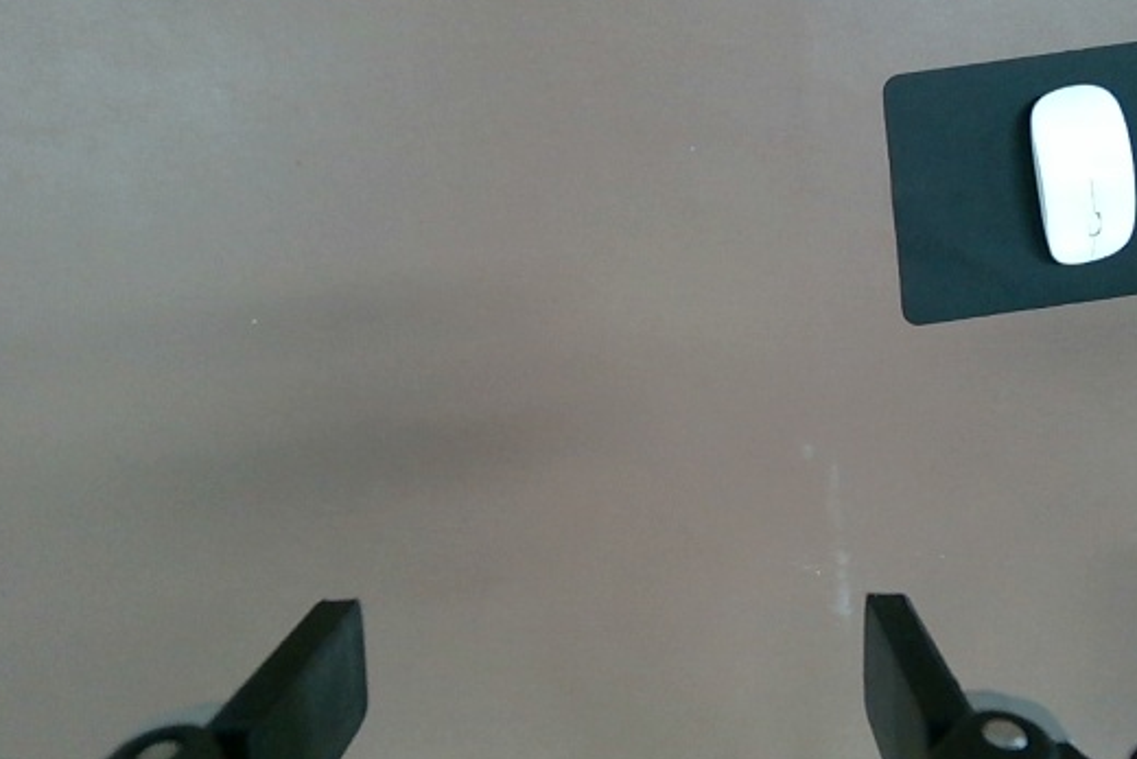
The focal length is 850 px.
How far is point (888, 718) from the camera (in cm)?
13.1
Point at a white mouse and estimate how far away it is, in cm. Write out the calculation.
Position in the image: (1085, 171)
Edges: (1072, 86), (1097, 259)
Span in the image = √((1097 − 1072)² + (259 − 86)²) = 175 px
True span ≈ 11.0 cm
Distance = focal length × true span / span in the image = 850 × 11.0 / 175 = 53.4 cm
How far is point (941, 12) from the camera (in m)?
0.516
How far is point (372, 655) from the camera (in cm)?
60.4
